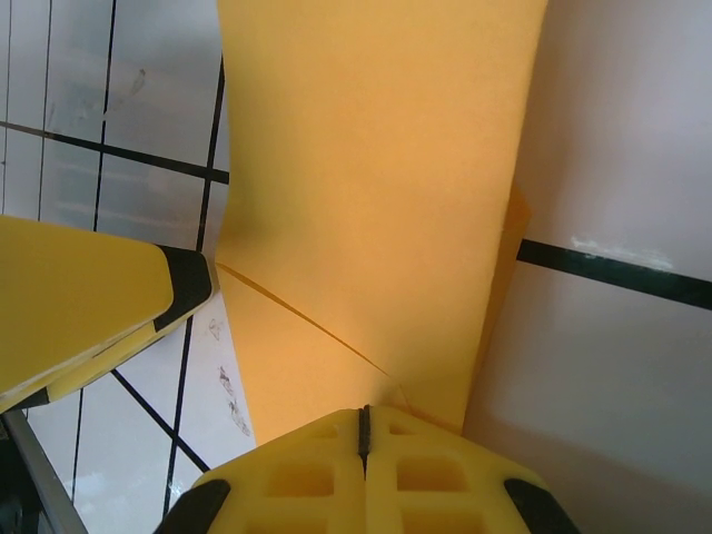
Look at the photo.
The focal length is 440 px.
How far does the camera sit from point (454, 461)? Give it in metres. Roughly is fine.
0.07 metres

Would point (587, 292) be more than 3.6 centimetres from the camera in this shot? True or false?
true

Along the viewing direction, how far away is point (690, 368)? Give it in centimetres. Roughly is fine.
6 centimetres

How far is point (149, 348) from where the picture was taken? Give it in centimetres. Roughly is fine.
18 centimetres

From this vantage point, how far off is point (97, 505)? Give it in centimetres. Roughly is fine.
23 centimetres

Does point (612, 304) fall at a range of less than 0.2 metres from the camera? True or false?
true

